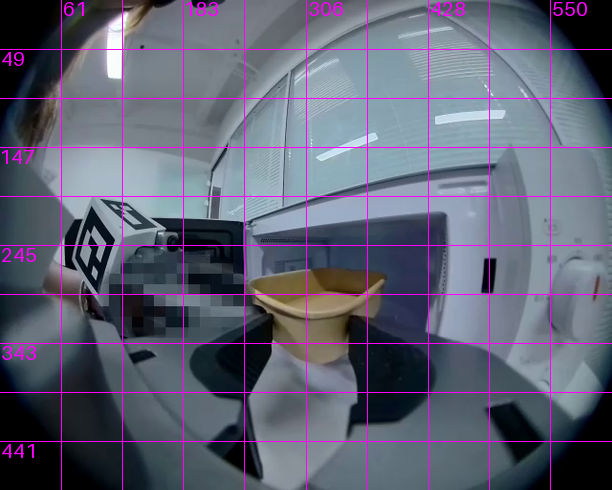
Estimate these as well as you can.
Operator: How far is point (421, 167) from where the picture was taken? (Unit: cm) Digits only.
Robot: 31.0
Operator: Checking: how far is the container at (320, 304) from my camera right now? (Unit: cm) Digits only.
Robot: 15.0
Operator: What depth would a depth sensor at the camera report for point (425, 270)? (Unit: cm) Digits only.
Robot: 27.8
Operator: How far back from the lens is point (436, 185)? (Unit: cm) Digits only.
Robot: 8.1
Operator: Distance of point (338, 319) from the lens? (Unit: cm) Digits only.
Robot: 8.4
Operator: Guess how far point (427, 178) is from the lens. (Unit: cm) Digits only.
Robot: 8.4
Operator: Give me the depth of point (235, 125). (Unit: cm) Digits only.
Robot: 127.1
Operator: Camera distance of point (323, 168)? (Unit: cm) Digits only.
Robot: 52.9
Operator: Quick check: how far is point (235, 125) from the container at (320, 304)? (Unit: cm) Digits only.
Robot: 200.4
